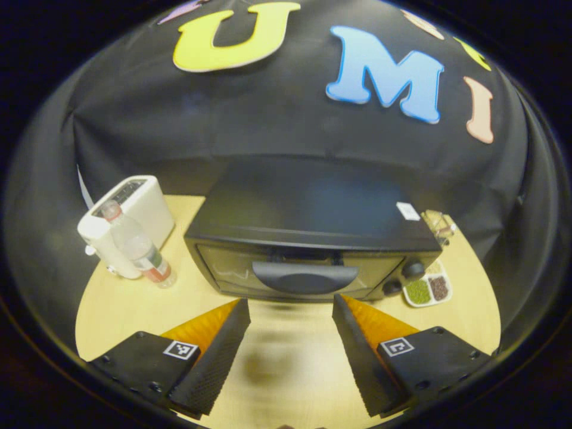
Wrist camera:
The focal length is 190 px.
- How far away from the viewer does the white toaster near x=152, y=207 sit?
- approx. 36.7cm
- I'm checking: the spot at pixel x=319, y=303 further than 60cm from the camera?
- no
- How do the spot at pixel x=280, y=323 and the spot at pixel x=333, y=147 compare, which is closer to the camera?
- the spot at pixel x=280, y=323
